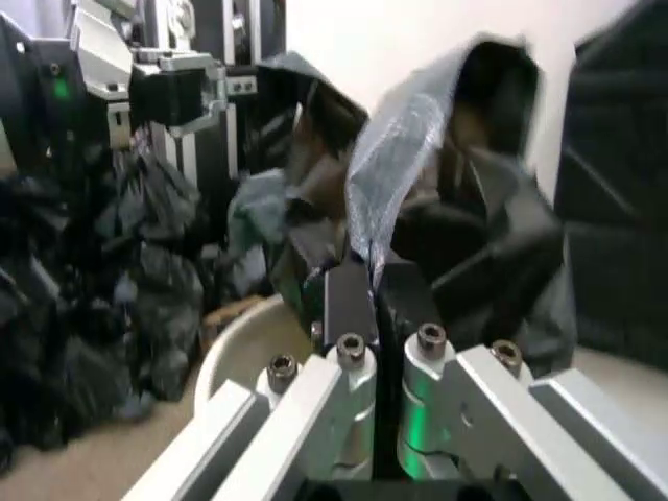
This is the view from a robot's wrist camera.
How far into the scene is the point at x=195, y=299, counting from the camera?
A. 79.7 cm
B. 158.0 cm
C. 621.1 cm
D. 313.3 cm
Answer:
A.
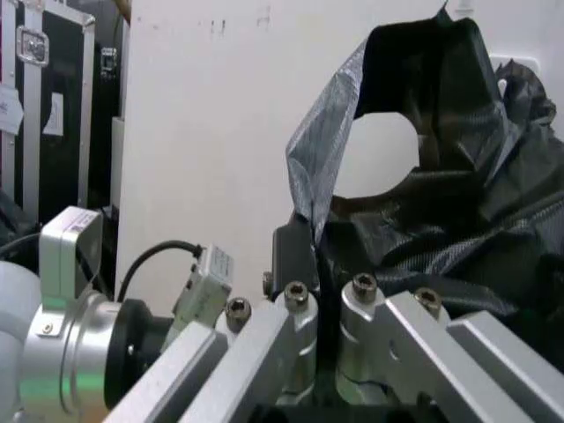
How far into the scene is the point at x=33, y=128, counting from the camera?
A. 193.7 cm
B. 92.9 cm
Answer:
B.
